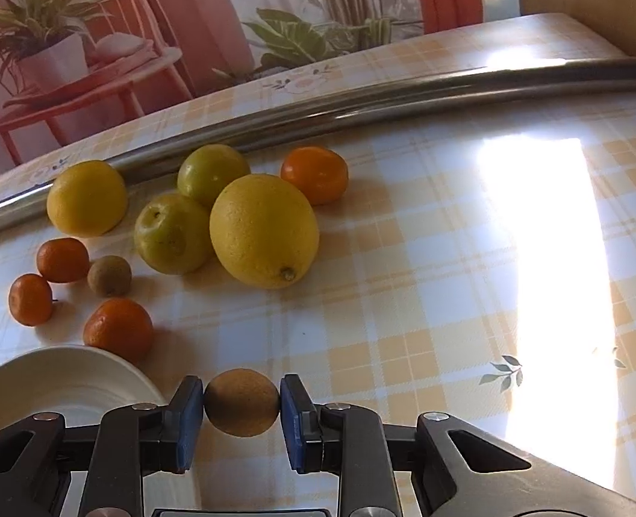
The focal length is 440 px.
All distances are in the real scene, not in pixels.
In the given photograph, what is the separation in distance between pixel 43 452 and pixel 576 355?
206 millimetres

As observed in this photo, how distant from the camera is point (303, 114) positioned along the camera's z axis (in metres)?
0.310

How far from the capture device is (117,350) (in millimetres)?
217

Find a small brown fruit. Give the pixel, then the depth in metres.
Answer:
(240, 396), 0.126 metres

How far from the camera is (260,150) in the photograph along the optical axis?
0.328 m

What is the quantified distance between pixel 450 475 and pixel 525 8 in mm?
589

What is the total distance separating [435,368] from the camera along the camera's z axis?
195 millimetres

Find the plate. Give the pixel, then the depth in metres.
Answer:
(52, 391), 0.216 metres

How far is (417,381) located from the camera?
0.633 ft

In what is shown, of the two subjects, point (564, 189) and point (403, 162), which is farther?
point (403, 162)

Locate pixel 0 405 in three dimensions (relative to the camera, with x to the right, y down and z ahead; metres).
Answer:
(-0.187, 0.088, 0.210)

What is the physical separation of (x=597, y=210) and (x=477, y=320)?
109mm

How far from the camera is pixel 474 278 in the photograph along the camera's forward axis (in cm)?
22.0

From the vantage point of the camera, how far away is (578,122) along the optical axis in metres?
0.279

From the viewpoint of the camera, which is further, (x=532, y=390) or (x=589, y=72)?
(x=589, y=72)

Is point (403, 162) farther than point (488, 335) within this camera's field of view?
Yes

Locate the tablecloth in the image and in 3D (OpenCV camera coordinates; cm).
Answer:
(532, 252), at (11.5, -0.4, 22.1)

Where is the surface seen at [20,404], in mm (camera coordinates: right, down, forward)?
(-173, 86, 214)

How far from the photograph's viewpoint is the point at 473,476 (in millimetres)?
68

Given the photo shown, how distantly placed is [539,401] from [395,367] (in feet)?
0.224
